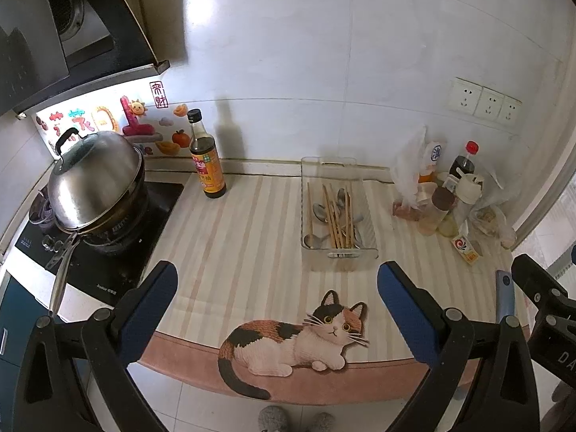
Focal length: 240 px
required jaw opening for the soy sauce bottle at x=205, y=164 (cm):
6.1
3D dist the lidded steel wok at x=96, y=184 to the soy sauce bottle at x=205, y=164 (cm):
25.4
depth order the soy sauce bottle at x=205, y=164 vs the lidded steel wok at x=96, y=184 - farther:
soy sauce bottle
